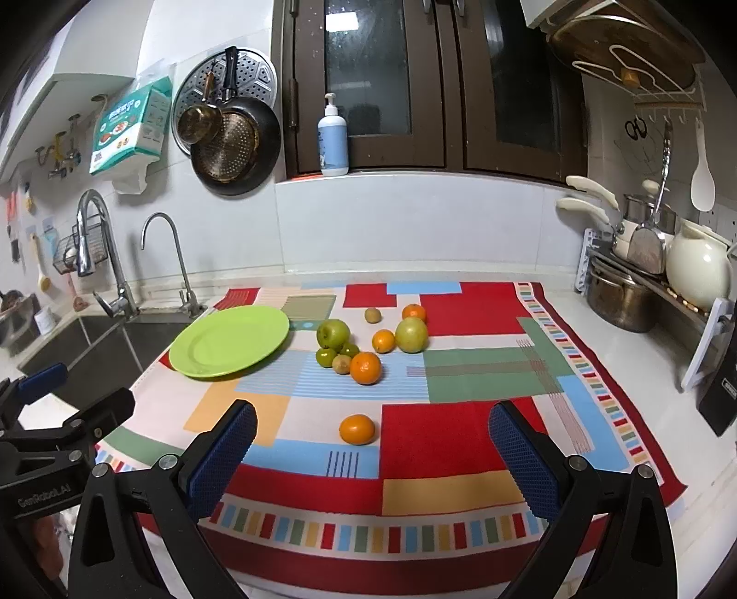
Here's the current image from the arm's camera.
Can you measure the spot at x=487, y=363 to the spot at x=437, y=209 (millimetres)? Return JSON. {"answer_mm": 340}
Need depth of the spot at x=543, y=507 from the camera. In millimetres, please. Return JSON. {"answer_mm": 59}
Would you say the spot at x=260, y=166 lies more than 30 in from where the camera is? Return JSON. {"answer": false}
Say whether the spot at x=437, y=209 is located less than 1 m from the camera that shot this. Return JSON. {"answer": true}
